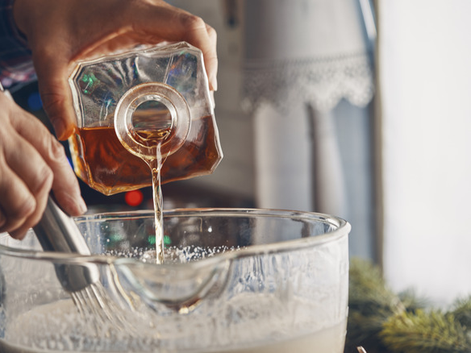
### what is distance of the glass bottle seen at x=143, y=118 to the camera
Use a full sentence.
The camera sees the glass bottle seen at x=143, y=118 at a depth of 62.9 centimeters.

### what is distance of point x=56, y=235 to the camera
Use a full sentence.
The camera sees point x=56, y=235 at a depth of 55.6 centimeters.

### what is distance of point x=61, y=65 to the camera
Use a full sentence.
The camera sees point x=61, y=65 at a depth of 70.0 centimeters.

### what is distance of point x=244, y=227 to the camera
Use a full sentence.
The camera sees point x=244, y=227 at a depth of 57.1 centimeters.

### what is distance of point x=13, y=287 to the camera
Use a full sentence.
The camera sees point x=13, y=287 at a depth of 49.7 centimeters.

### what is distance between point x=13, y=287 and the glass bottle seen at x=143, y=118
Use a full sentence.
A straight line from point x=13, y=287 to the glass bottle seen at x=143, y=118 would be 17.8 centimeters long.

